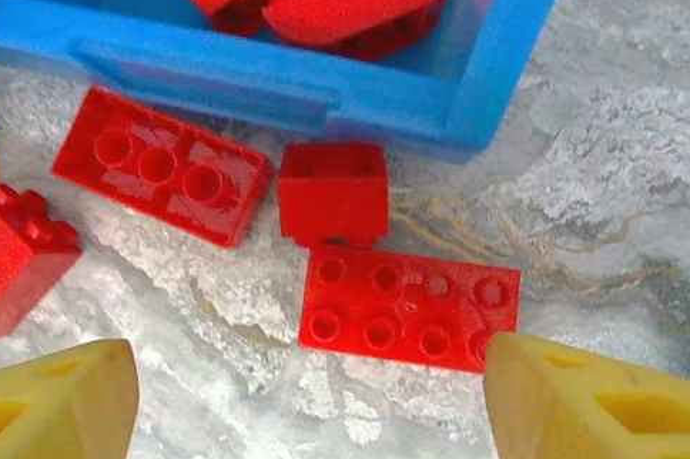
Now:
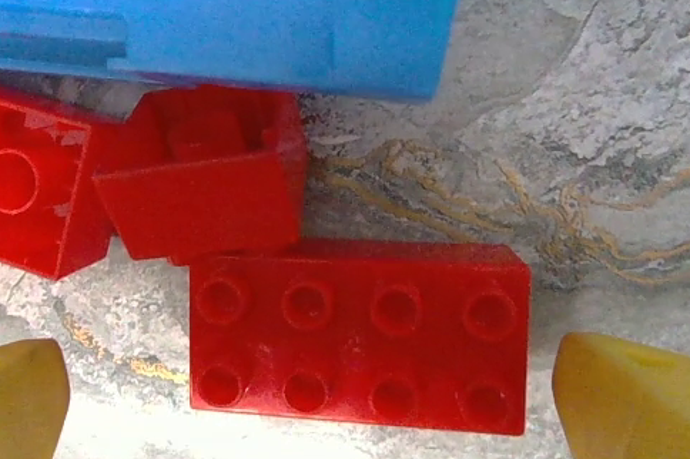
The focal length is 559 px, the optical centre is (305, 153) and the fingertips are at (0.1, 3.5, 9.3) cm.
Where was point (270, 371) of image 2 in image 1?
[357, 321]
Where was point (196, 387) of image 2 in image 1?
[310, 325]
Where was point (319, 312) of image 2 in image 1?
[393, 284]
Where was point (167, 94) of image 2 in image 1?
[302, 144]
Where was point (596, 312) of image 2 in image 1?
[556, 318]
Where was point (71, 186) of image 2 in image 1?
[244, 190]
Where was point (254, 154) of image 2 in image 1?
[374, 179]
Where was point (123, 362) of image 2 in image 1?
[233, 327]
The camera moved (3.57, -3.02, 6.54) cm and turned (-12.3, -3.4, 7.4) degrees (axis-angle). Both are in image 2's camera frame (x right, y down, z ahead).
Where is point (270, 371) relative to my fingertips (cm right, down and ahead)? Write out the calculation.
In image 1: (357, 321)
Lens distortion: small
With the camera's turn undone = (357, 321) rotated by (12.3, 3.4, -7.4) degrees = (401, 188)
Parallax in y = 188 − 371 = -183 px
Pixels from centre = 188 − 153 = 35 px
Depth = (focal length × move down − pixels from centre × move ahead) ÷ parallax = (559 × (-3.02) − 35 × 6.54) ÷ (-183) = (-1688.18 − 228.9) ÷ (-183) = -1917.08 ÷ (-183) = 10.5 cm
Right of the camera = (x − centre x) × depth ÷ focal length = (270 − 305) × 10.5 ÷ 559 = -0.7 cm
Down from the camera = (y − centre y) × depth ÷ focal length = (371 − 153) × 10.5 ÷ 559 = 4.1 cm
From the fingertips = (right, down, depth) − fingertips = (-0.7, 4.1, 10.5) − (0.1, 3.5, 9.3) = (-0.8, 0.6, 1.2) cm
Between the fingers? maybe
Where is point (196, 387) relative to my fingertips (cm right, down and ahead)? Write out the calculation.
In image 1: (310, 325)
Lens distortion: small
With the camera's turn undone = (310, 325) rotated by (12.3, 3.4, -7.4) degrees = (356, 197)
Parallax in y = 197 − 387 = -190 px
Pixels from centre = 197 − 153 = 44 px
Depth = (focal length × move down − pixels from centre × move ahead) ÷ parallax = (559 × (-3.02) − 44 × 6.54) ÷ (-190) = (-1688.18 − 287.76) ÷ (-190) = -1975.94 ÷ (-190) = 10.4 cm
Right of the camera = (x − centre x) × depth ÷ focal length = (196 − 305) × 10.4 ÷ 559 = -2.0 cm
Down from the camera = (y − centre y) × depth ÷ focal length = (387 − 153) × 10.4 ÷ 559 = 4.4 cm
From the fingertips = (right, down, depth) − fingertips = (-2.0, 4.4, 10.4) − (0.1, 3.5, 9.3) = (-2.1, 0.9, 1.1) cm
Between the fingers? maybe
